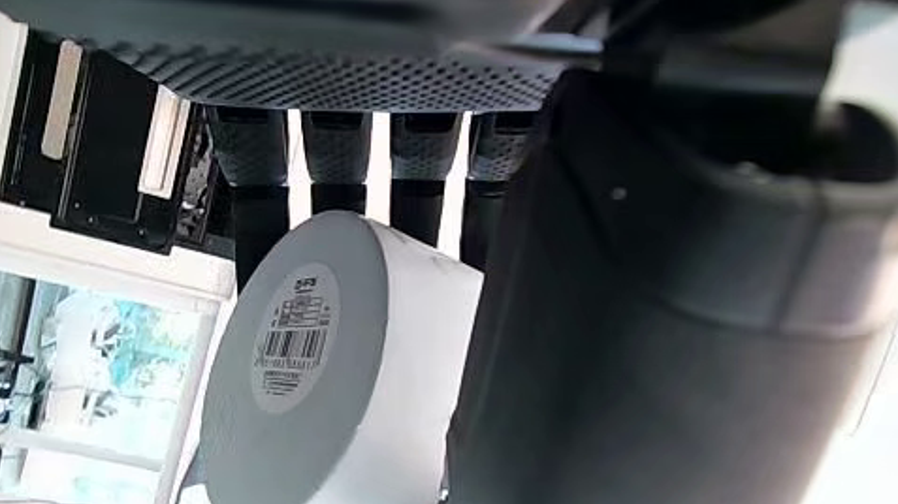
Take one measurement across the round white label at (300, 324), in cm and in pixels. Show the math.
Actual size ≈ 3.1 cm
Edge pixels: (267, 411), (323, 265)
Size in the image = √((323 - 267)² + (411 - 265)²) = 156 px
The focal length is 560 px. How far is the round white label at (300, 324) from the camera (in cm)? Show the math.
Depth = focal length · actual size / size in the image = 560 · 3.1 / 156 = 11.1 cm
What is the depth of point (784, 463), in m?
0.048
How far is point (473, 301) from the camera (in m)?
0.112
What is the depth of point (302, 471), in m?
0.096
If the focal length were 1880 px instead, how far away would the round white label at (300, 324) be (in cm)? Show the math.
Depth = focal length · actual size / size in the image = 1880 · 3.1 / 156 = 37.4 cm
